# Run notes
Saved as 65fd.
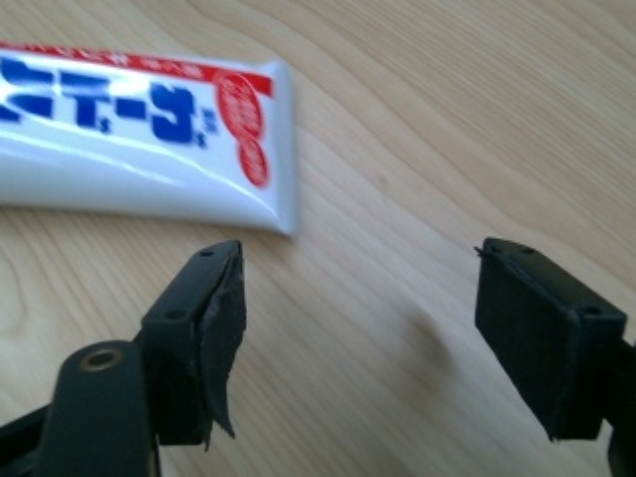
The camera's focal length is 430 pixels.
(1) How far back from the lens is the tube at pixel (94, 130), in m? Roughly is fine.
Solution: The camera sees the tube at pixel (94, 130) at a depth of 0.11 m.
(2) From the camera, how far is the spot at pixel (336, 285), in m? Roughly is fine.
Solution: The spot at pixel (336, 285) appears at a camera distance of 0.12 m.
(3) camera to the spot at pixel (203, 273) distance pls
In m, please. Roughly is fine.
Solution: From the lens, the spot at pixel (203, 273) is about 0.08 m away.
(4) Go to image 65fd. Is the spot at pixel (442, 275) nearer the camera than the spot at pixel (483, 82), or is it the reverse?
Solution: Of the spot at pixel (442, 275) and the spot at pixel (483, 82), the lower depth value goes to the spot at pixel (442, 275).
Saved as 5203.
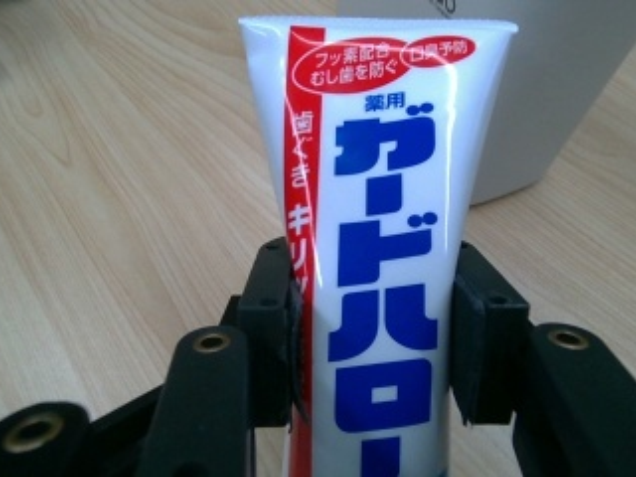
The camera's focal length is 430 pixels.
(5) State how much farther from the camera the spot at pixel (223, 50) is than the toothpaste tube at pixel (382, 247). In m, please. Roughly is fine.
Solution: The spot at pixel (223, 50) is farther from the camera than the toothpaste tube at pixel (382, 247) by 0.20 m.
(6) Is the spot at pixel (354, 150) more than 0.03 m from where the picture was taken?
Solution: Yes
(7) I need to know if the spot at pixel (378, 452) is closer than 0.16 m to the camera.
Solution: Yes
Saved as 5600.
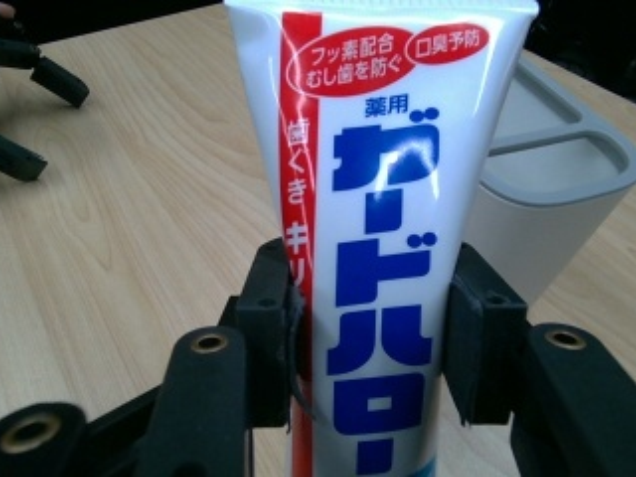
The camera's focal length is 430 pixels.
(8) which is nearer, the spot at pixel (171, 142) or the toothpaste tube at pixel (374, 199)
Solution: In the depth comparison of the spot at pixel (171, 142) and the toothpaste tube at pixel (374, 199), the closer one is the toothpaste tube at pixel (374, 199).
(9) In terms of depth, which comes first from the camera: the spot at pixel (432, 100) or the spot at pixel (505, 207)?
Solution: Looking at the spot at pixel (432, 100) and the spot at pixel (505, 207), the camera sits closer to the spot at pixel (432, 100).
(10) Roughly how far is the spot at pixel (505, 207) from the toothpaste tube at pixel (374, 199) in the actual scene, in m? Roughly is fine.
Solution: The spot at pixel (505, 207) and the toothpaste tube at pixel (374, 199) sit about 0.11 m from each other.
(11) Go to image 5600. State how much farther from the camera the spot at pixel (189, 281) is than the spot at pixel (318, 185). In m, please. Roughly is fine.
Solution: The front-to-back separation from the spot at pixel (318, 185) back to the spot at pixel (189, 281) is 0.19 m.
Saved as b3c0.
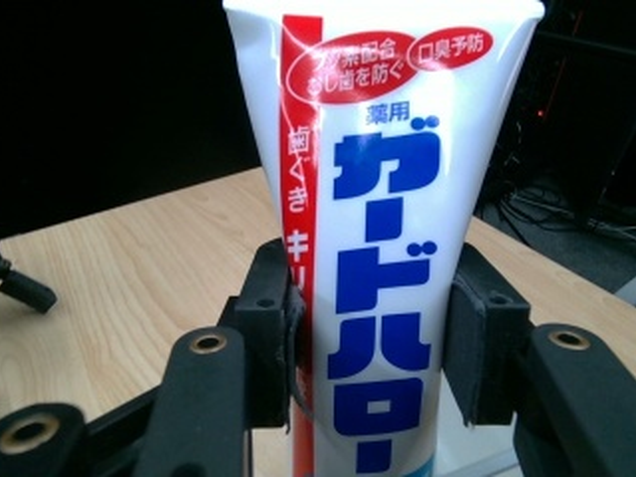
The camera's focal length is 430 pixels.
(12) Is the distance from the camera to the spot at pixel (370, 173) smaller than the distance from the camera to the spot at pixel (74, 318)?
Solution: Yes
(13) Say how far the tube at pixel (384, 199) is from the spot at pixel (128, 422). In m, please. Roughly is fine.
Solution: From the tube at pixel (384, 199) to the spot at pixel (128, 422) it is 0.05 m.
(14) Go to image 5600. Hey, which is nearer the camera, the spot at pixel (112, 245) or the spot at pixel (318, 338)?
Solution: Comparing how far the spot at pixel (112, 245) and the spot at pixel (318, 338) are from the camera, the nearer is the spot at pixel (318, 338).
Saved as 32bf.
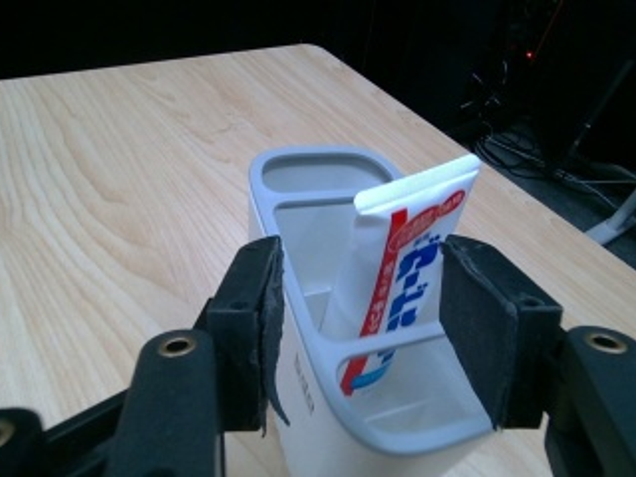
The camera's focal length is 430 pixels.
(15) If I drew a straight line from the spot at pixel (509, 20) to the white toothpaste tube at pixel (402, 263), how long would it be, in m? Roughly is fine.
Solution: The white toothpaste tube at pixel (402, 263) lies at a distance from the spot at pixel (509, 20) of about 1.82 m.
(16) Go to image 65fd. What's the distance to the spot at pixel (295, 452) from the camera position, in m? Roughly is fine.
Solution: The estimated depth of the spot at pixel (295, 452) from the camera is 0.11 m.
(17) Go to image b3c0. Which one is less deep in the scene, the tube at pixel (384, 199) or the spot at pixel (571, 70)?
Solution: Between the tube at pixel (384, 199) and the spot at pixel (571, 70), the one closer to the camera is the tube at pixel (384, 199).
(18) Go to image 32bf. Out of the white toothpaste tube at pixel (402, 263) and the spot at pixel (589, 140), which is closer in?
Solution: Out of the white toothpaste tube at pixel (402, 263) and the spot at pixel (589, 140), closest to the camera is the white toothpaste tube at pixel (402, 263).
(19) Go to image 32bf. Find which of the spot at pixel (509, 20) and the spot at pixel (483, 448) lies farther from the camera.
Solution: When the spot at pixel (509, 20) and the spot at pixel (483, 448) are compared by camera distance, the farther is the spot at pixel (509, 20).
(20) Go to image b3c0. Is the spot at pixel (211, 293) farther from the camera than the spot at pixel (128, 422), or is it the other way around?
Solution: Comparing the spot at pixel (128, 422) and the spot at pixel (211, 293), the more distant object is the spot at pixel (211, 293).
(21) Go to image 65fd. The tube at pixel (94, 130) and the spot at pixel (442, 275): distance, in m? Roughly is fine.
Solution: The spot at pixel (442, 275) lies at a distance from the tube at pixel (94, 130) of about 0.10 m.
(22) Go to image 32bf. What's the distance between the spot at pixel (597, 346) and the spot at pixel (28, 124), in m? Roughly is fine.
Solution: Measured point to point, the spot at pixel (597, 346) and the spot at pixel (28, 124) are 0.45 m apart.
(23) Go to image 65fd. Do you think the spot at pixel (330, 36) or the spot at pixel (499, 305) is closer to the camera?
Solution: Of the spot at pixel (330, 36) and the spot at pixel (499, 305), the lower depth value goes to the spot at pixel (499, 305).
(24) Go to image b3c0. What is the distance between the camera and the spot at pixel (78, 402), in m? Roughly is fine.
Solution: The camera is separated from the spot at pixel (78, 402) by 0.30 m.
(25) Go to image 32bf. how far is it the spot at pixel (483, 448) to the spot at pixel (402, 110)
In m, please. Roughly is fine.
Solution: In the real scene, the spot at pixel (483, 448) and the spot at pixel (402, 110) are separated by 0.39 m, point to point.
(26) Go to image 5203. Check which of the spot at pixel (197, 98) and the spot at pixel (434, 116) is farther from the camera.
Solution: Between the spot at pixel (197, 98) and the spot at pixel (434, 116), the one lying at greater depth is the spot at pixel (197, 98).
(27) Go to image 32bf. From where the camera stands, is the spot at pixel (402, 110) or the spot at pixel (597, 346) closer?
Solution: For the spot at pixel (402, 110) versus the spot at pixel (597, 346), closer to the camera is the spot at pixel (597, 346).
